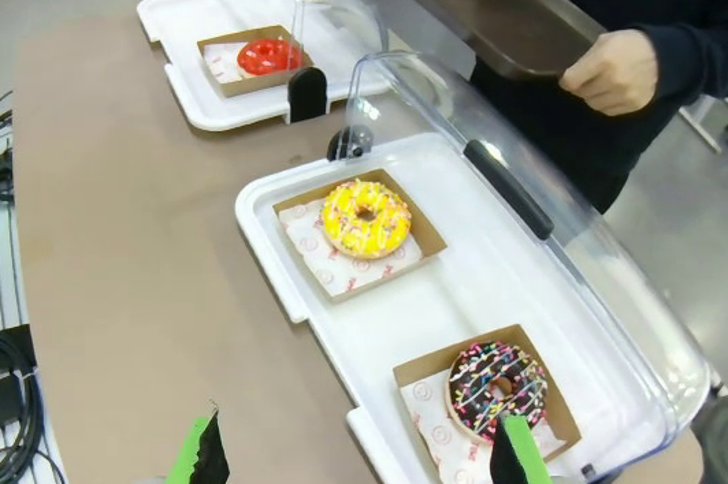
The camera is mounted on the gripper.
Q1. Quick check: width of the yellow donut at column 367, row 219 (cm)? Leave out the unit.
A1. 9.1

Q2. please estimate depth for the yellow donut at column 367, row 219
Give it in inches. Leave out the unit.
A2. 20.5

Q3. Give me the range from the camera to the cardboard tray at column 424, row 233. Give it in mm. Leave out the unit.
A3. 526

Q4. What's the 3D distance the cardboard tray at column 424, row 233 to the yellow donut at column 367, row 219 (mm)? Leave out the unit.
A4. 64

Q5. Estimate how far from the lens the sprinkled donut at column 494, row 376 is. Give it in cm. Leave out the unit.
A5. 42.5

